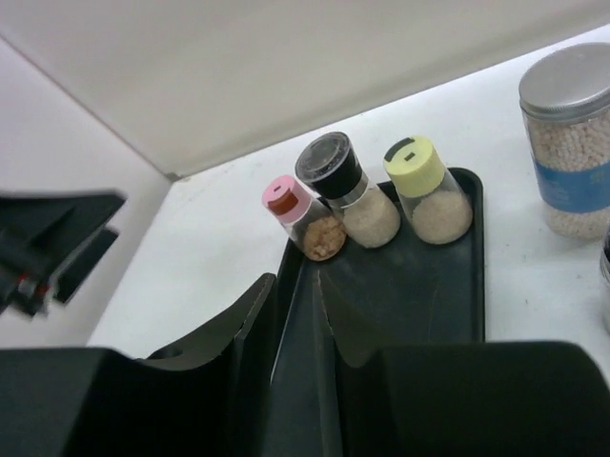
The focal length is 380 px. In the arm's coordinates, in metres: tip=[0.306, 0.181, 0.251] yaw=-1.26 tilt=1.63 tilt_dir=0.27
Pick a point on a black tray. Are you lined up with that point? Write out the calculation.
Black tray: pixel (420, 290)
Spot straight below the gripper: (465, 429)
Gap right in the image ≈ -0.005 m
Gap up in the image ≈ 0.128 m
Image right, in the arm's axes = (cos(yaw), sin(yaw)) = (cos(-1.26), sin(-1.26)) = (0.306, -0.952)
Image up, in the arm's axes = (-sin(yaw), cos(yaw)) = (0.952, 0.306)
Move = gap right × image right + gap up × image up = -0.005 × (0.306, -0.952) + 0.128 × (0.952, 0.306) = (0.120, 0.044) m
New position = tip + move = (0.306, 0.181) + (0.120, 0.044) = (0.426, 0.225) m
Length of the move = √(0.120² + 0.044²) = 0.128 m
Lined up (within 0.02 m)? 0.128 ≥ 0.02, so no
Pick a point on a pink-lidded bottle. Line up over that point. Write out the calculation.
Pink-lidded bottle: pixel (310, 224)
Spot straight below the gripper: (465, 429)
Gap right in the image ≈ -0.093 m
Gap up in the image ≈ 0.219 m
Image right, in the arm's axes = (cos(yaw), sin(yaw)) = (cos(-1.26), sin(-1.26)) = (0.306, -0.952)
Image up, in the arm's axes = (-sin(yaw), cos(yaw)) = (0.952, 0.306)
Move = gap right × image right + gap up × image up = -0.093 × (0.306, -0.952) + 0.219 × (0.952, 0.306) = (0.180, 0.156) m
New position = tip + move = (0.306, 0.181) + (0.180, 0.156) = (0.486, 0.337) m
Length of the move = √(0.180² + 0.156²) = 0.238 m
Lined up to begin with (within 0.02 m)? 0.238 ≥ 0.02, so no
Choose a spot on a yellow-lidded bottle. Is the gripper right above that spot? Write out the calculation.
Yellow-lidded bottle: pixel (437, 208)
Spot straight below the gripper: (465, 429)
Gap right in the image ≈ 0.042 m (measured parallel to the ground, though from here the point appears left of the landing spot)
Gap up in the image ≈ 0.170 m
Image right, in the arm's axes = (cos(yaw), sin(yaw)) = (cos(-1.26), sin(-1.26)) = (0.306, -0.952)
Image up, in the arm's axes = (-sin(yaw), cos(yaw)) = (0.952, 0.306)
Move = gap right × image right + gap up × image up = 0.042 × (0.306, -0.952) + 0.170 × (0.952, 0.306) = (0.175, 0.012) m
New position = tip + move = (0.306, 0.181) + (0.175, 0.012) = (0.481, 0.193) m
Length of the move = √(0.175² + 0.012²) = 0.175 m
Lined up (within 0.02 m)? 0.175 ≥ 0.02, so no
